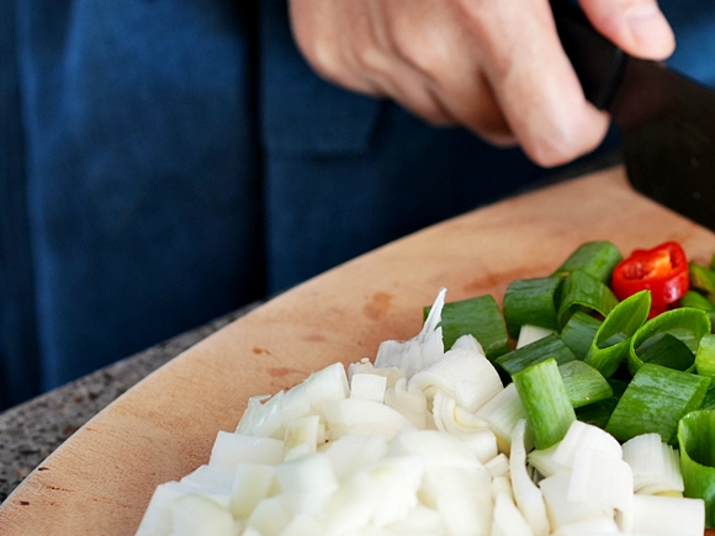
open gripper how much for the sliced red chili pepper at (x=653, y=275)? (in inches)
0.7 in.
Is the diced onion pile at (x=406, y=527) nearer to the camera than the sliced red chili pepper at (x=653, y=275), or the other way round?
The diced onion pile.
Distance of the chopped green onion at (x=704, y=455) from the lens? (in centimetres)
38.2 cm.
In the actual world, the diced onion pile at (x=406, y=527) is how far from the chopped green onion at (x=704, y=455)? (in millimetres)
83 mm.
